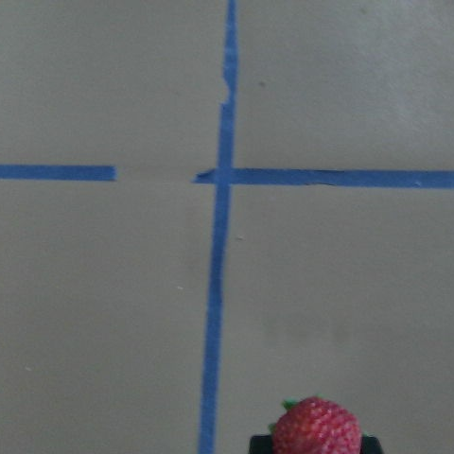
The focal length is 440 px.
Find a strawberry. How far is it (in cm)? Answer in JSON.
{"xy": [315, 426], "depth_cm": 14.5}
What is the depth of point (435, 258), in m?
0.239
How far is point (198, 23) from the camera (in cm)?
28.1
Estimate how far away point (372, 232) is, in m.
0.247
